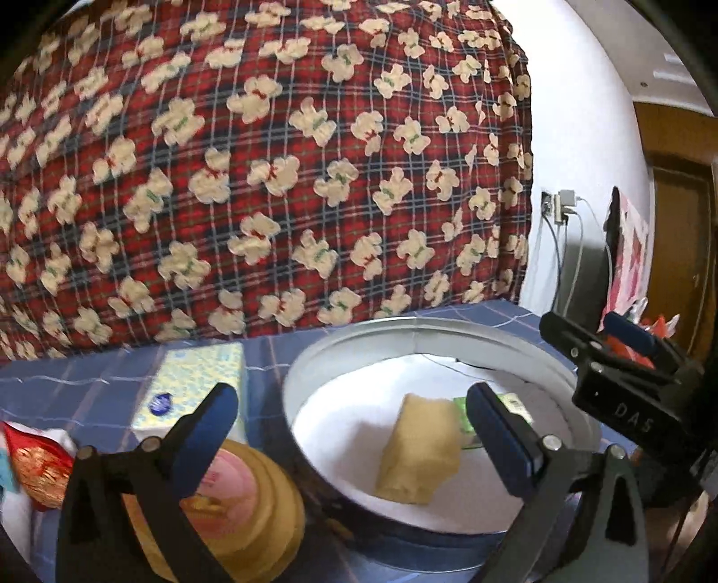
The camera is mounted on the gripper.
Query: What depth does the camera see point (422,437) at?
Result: Approximately 149 mm.
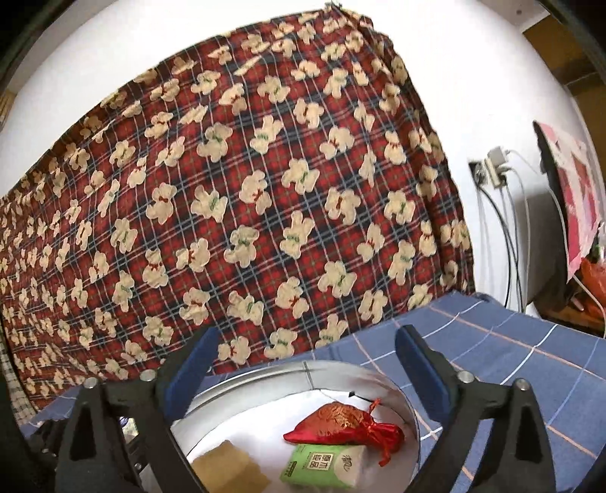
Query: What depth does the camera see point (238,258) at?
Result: Approximately 416 mm.
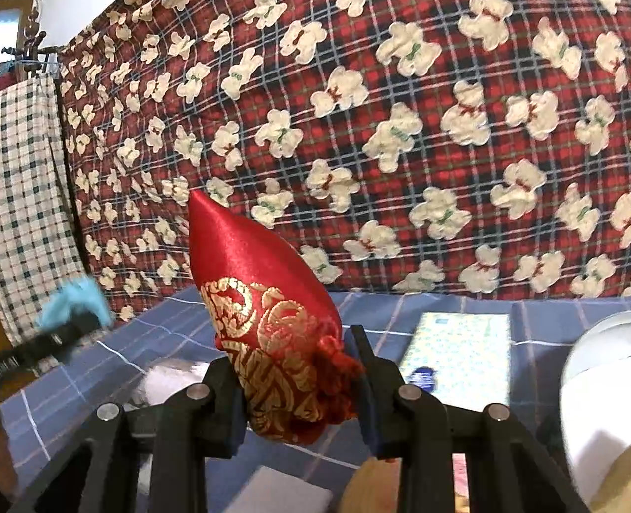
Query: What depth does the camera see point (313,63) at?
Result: Approximately 336 mm.
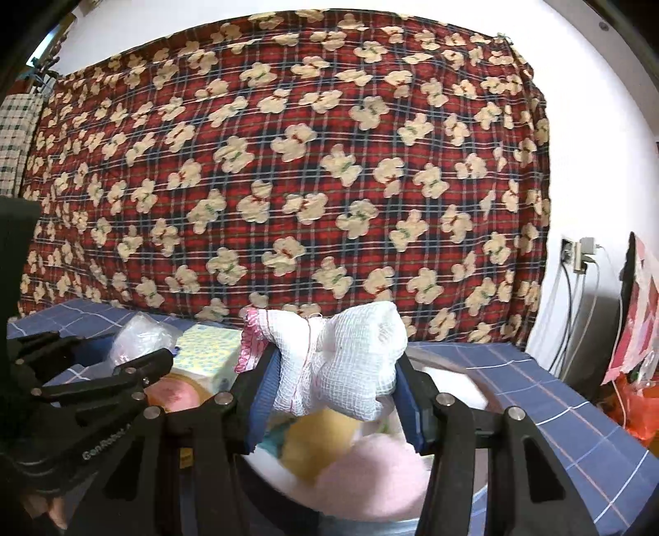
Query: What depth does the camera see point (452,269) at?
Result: Approximately 476 mm.
